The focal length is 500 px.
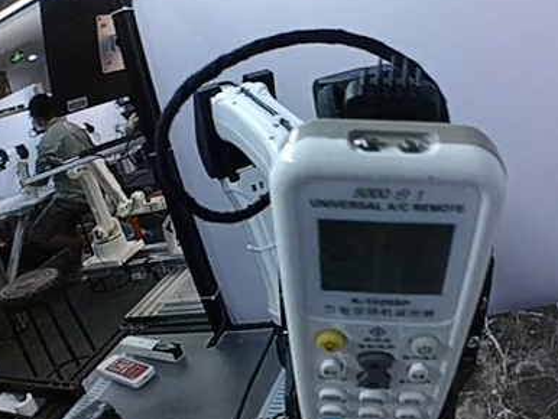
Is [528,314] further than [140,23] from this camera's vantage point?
No

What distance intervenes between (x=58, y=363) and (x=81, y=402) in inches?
63.35

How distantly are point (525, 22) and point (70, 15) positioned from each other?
2.495ft

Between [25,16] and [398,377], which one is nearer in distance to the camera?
[398,377]

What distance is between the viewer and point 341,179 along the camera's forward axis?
99 mm

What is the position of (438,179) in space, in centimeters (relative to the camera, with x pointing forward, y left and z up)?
(9.5, -3.2, 0.6)

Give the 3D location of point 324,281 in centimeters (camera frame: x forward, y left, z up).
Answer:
(11.7, -1.1, -1.7)

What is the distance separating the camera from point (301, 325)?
0.129 metres

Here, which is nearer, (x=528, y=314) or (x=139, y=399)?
(x=528, y=314)

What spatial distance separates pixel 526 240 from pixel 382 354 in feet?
2.203

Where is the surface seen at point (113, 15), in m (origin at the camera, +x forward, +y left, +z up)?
(0.771, 0.288, 0.325)

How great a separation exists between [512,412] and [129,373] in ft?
2.103

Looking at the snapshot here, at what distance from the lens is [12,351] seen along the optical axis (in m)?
2.486

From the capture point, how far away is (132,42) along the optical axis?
79.1 centimetres

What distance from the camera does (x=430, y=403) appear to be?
146mm

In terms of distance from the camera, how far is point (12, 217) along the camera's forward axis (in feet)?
10.975

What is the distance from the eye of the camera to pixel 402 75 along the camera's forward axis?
18.2cm

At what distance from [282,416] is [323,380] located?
55.4cm

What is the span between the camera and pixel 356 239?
107mm

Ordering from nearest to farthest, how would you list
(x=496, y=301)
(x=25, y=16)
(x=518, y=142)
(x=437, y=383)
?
1. (x=437, y=383)
2. (x=518, y=142)
3. (x=496, y=301)
4. (x=25, y=16)

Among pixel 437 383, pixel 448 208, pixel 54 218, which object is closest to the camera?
pixel 448 208

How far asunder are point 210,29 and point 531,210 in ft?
1.903

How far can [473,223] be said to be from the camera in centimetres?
10.0
